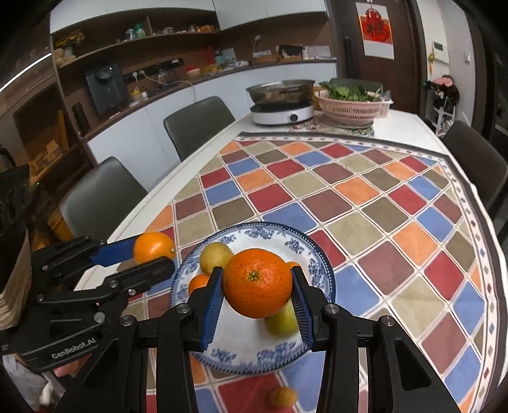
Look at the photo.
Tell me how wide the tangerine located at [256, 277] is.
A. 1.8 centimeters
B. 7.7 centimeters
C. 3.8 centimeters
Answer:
C
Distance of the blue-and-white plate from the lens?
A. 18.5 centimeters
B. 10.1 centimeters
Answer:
A
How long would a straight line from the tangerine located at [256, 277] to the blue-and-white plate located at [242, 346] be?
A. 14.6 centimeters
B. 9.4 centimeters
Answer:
A
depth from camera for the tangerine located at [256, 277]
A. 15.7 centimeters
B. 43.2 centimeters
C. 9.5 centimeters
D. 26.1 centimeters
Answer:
C
